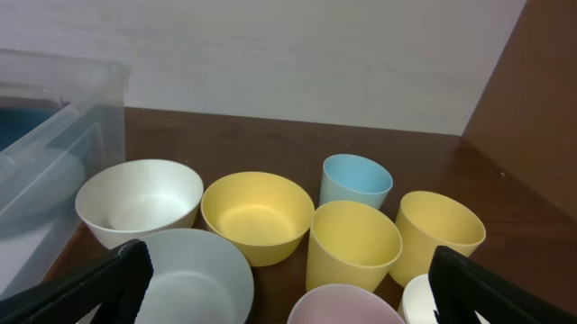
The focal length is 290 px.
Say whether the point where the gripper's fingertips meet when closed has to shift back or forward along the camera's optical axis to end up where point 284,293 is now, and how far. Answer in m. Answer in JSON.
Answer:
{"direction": "forward", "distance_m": 0.178}

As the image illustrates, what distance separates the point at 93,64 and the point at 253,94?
0.959 ft

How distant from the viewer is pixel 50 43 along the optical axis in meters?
0.499

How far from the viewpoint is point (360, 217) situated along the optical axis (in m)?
0.271

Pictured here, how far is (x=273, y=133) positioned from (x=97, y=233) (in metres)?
0.353

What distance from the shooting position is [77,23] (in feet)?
1.600

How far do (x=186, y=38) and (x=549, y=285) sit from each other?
2.046 feet

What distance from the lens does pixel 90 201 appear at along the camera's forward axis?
0.944 ft

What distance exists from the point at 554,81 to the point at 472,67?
139mm

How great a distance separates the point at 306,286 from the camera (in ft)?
0.885

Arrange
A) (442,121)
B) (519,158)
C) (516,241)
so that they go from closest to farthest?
(516,241), (519,158), (442,121)

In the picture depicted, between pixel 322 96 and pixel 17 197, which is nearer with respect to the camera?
pixel 17 197

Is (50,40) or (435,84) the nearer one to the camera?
(50,40)

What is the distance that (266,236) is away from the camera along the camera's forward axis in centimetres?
33.2

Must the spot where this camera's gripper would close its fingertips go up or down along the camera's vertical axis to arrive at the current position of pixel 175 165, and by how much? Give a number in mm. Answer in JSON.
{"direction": "up", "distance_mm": 30}

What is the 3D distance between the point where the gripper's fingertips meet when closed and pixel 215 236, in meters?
0.177

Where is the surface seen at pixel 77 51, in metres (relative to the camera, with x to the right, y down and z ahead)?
(-0.367, -0.192, 0.510)

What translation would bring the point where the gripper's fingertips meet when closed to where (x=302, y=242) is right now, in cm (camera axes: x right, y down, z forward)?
(1.9, 5.8, 23.6)

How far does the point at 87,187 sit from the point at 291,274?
22.0 centimetres

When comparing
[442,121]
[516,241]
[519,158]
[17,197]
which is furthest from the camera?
[442,121]

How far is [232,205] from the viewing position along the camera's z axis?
0.349 meters

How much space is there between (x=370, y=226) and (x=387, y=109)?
1.375 feet

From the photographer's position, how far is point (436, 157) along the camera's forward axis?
1.870 ft

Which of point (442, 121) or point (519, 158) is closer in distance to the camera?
point (519, 158)

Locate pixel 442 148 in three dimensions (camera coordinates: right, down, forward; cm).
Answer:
(33.2, -2.7, 61.7)

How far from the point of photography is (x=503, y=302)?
0.061 meters

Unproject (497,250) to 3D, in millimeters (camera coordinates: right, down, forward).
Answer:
(267, 114, 366)
